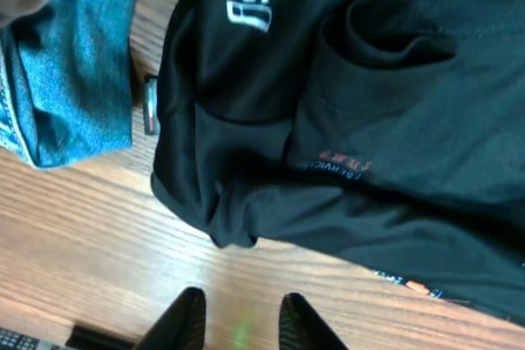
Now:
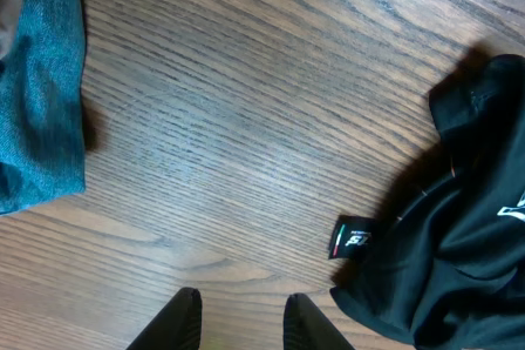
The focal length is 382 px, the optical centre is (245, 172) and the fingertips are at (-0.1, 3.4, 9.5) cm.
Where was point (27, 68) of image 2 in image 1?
[77, 12]
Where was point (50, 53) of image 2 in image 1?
out of view
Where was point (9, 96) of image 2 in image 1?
[59, 42]
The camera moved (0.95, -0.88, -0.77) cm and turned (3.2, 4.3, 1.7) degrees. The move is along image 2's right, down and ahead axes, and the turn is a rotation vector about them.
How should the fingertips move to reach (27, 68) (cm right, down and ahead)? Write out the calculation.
Same point in image 1: (77, 12)
Lens distortion: small
With the camera's turn undone = (77, 12) rotated by (-3.2, -4.3, -1.7) degrees = (41, 37)
Parallax in y = 37 - 68 = -31 px
Pixels from centre = 37 - 172 = -135 px
Depth = (focal length * move down - pixels from centre * move ahead) / parallax = (382 * (-0.88) - (-135) * (-0.77)) / (-31) = (-336.16 - 103.95) / (-31) = -440.11 / (-31) = 14.2 cm
Right of the camera = (x - centre x) * depth / focal length = (27 - 245) * 14.2 / 382 = -8.1 cm
Down from the camera = (y - centre y) * depth / focal length = (68 - 172) * 14.2 / 382 = -3.9 cm
From the fingertips = (right, down, depth) - fingertips = (-8.1, -3.9, 14.2) - (-0.1, 3.4, 9.5) = (-8.0, -7.3, 4.7) cm
Between the fingers? no
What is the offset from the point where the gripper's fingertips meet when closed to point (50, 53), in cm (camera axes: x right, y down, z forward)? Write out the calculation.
Same point in image 1: out of view, so can't triangulate
Depth by eye ≈ 13.8 cm
Right of the camera = (x - centre x) * depth / focal length = (50 - 245) * 13.8 / 382 = -7.0 cm
Down from the camera = (y - centre y) * depth / focal length = (53 - 172) * 13.8 / 382 = -4.3 cm
From the fingertips = (right, down, depth) - fingertips = (-7.0, -4.3, 13.8) - (-0.1, 3.4, 9.5) = (-6.9, -7.7, 4.3) cm
Between the fingers? no
